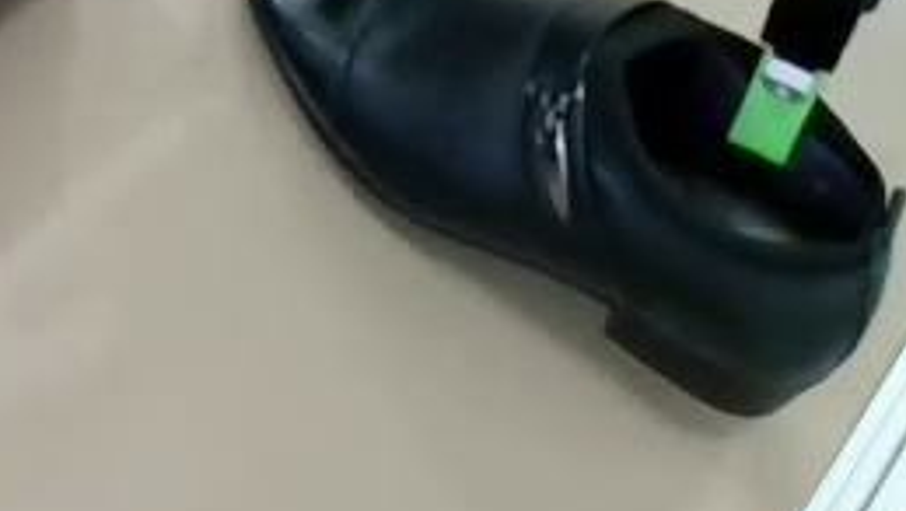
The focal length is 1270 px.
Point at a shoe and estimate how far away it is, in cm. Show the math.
Pixel: (529, 117)
Opposite edges: (487, 251), (641, 0)
Size in pixels = sqrt((641 - 487)^2 + (251 - 0)^2) = 294 px
Real size: about 10.2 cm
Distance = focal length * real size / size in pixels = 1270 * 10.2 / 294 = 44.1 cm
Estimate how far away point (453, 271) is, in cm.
47.1
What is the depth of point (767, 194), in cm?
41.6
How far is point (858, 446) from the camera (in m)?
0.669
